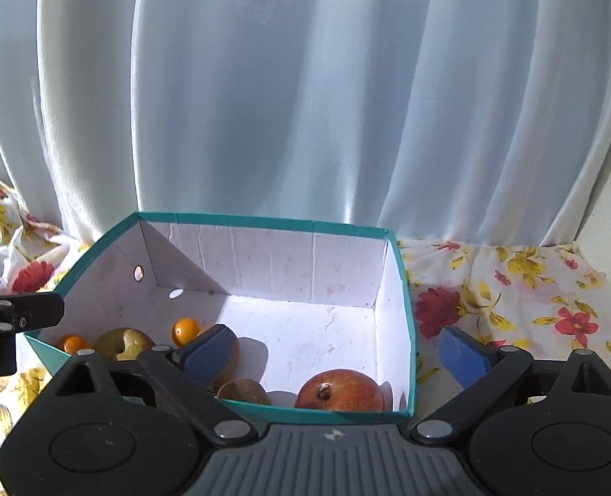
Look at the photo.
(1) The red apple @ <341, 392> and the floral cloth @ <537, 304>: how much farther off is the second one?
[a] 14.4 centimeters [b] 82.3 centimeters [c] 25.7 centimeters [d] 46.0 centimeters
Solution: [a] 14.4 centimeters
(2) The green-yellow apple @ <125, 343> and the teal-rimmed white box @ <259, 223>: how much farther off is the second one?
[a] 40.3 centimeters [b] 87.5 centimeters [c] 18.5 centimeters [d] 8.5 centimeters
Solution: [d] 8.5 centimeters
(3) The surface at <75, 35> and the surface at <110, 211>: how much farther off is the second one?
[a] 38.9 centimeters [b] 15.6 centimeters [c] 61.5 centimeters [d] 24.7 centimeters
Solution: [b] 15.6 centimeters
(4) The surface at <469, 359> and the surface at <355, 295>: how much farther off is the second one?
[a] 28.2 centimeters [b] 54.0 centimeters
Solution: [a] 28.2 centimeters
(5) What distance separates the surface at <291, 255> from the camera?
[a] 78.7 centimeters [b] 369.4 centimeters [c] 36.3 centimeters [d] 170.5 centimeters
Solution: [c] 36.3 centimeters
(6) I'd like the distance from the camera to the surface at <139, 278>.
[a] 25.8 centimeters [b] 17.6 centimeters [c] 37.7 centimeters [d] 12.0 centimeters
Solution: [c] 37.7 centimeters
(7) Quick one: depth of the surface at <148, 315>?
[a] 67.5 centimeters [b] 20.1 centimeters [c] 11.0 centimeters [d] 36.9 centimeters
Solution: [d] 36.9 centimeters
(8) Based on this photo, what's the distance between the floral cloth @ <537, 304> and the green-yellow apple @ <125, 343>?
[a] 87.7 centimeters [b] 14.4 centimeters [c] 48.1 centimeters [d] 26.3 centimeters
Solution: [c] 48.1 centimeters
